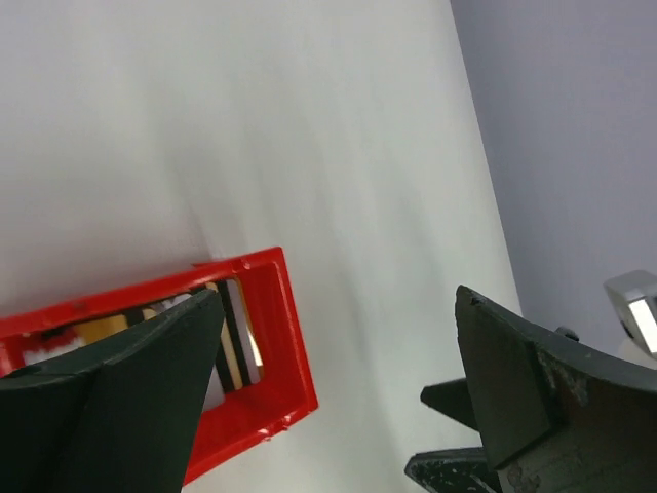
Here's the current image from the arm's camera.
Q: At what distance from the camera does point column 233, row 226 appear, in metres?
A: I'd estimate 0.337 m.
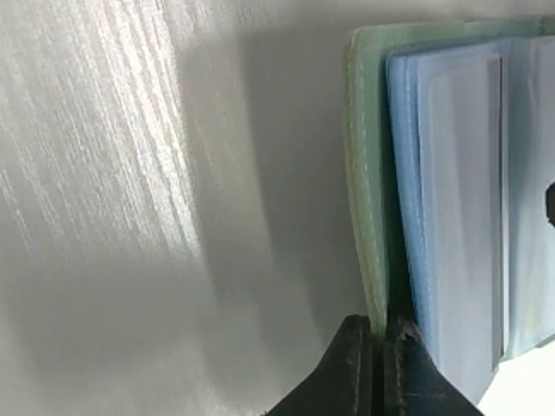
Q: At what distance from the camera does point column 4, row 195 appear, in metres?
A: I'd estimate 0.120 m.
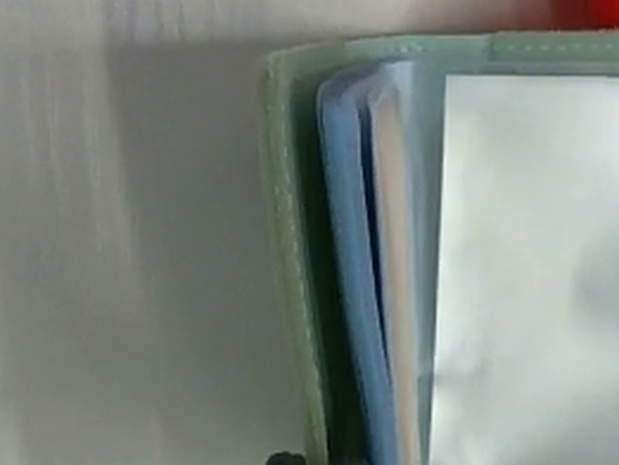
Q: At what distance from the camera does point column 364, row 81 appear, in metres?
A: I'd estimate 0.129 m.
